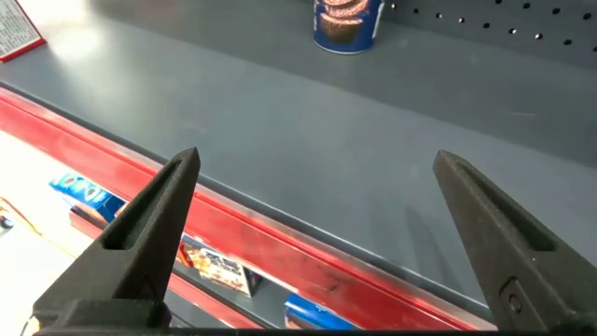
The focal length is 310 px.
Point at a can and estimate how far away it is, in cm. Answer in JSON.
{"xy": [347, 18], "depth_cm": 29.4}
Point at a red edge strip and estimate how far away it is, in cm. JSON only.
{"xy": [367, 297], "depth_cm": 18.6}
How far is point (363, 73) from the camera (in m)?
0.309
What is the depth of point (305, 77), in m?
0.303
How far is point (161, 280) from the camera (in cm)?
8.7
